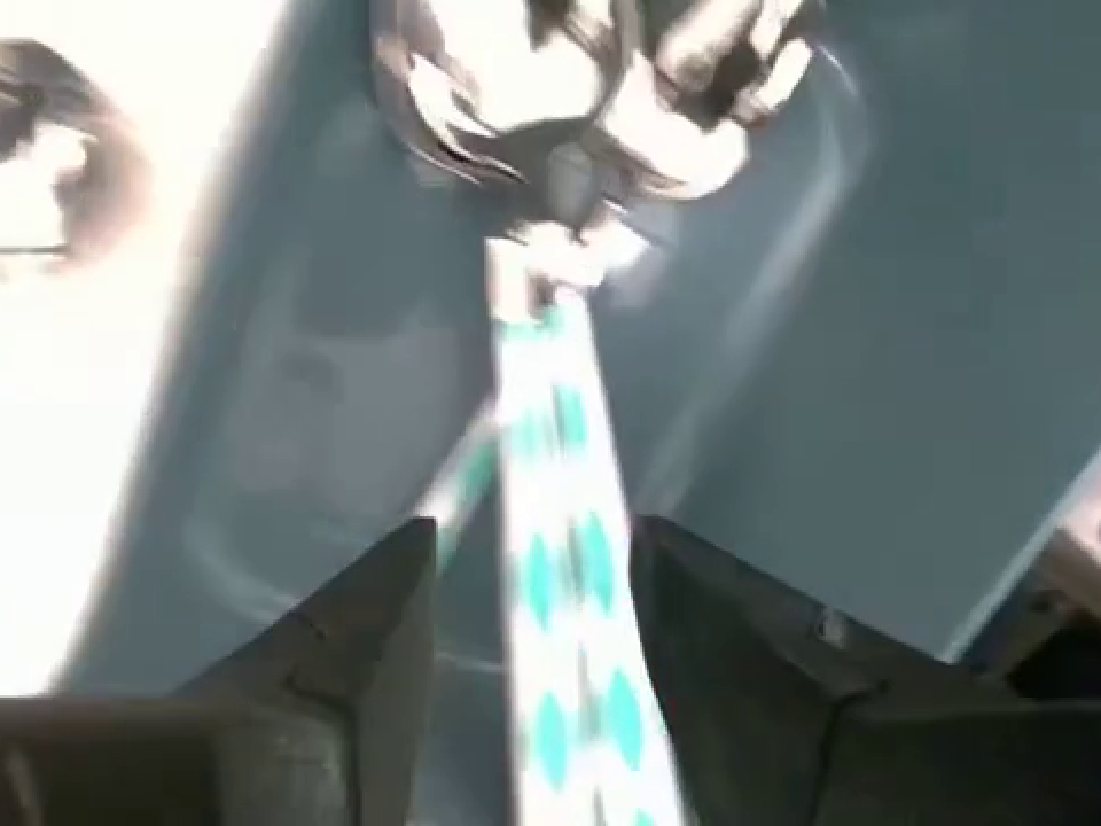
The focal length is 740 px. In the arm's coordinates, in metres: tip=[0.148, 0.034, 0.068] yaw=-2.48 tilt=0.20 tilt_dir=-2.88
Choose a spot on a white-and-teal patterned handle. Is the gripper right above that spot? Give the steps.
White-and-teal patterned handle: pixel (553, 460)
Where the gripper would land: (444, 359)
Gap right in the image ≈ 0.017 m
Gap up in the image ≈ -0.011 m
Image right, in the arm's axes = (cos(yaw), sin(yaw)) = (cos(-2.48), sin(-2.48)) = (-0.789, -0.614)
Image up, in the arm's axes = (-sin(yaw), cos(yaw)) = (0.614, -0.789)
Move = gap right × image right + gap up × image up = 0.017 × (-0.789, -0.614) + (-0.011) × (0.614, -0.789) = (-0.020, -0.002) m
Target = tip + move = (0.148, 0.034) + (-0.020, -0.002) = (0.128, 0.032) m
Length of the move = √((-0.020)² + (-0.002)²) = 0.02010 m
Lined up (within 0.02 m)? 0.02010 ≥ 0.02, so no
